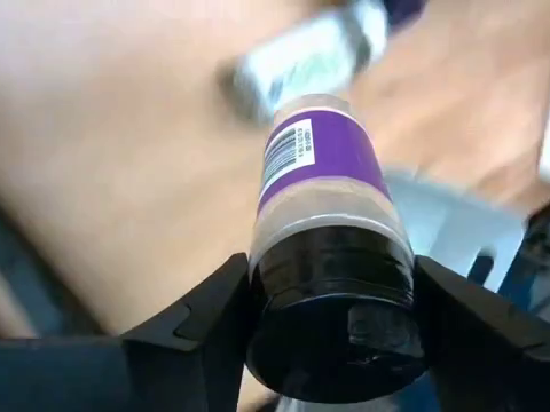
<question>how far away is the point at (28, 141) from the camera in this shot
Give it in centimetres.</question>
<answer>around 22.5 cm</answer>
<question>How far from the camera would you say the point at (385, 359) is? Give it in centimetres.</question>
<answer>around 8.1 cm</answer>
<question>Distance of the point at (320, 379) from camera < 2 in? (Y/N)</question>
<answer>N</answer>
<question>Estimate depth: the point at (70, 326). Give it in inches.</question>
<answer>around 9.0 in</answer>
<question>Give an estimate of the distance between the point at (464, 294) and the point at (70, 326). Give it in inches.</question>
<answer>around 9.1 in</answer>
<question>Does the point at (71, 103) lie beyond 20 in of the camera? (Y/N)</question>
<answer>N</answer>
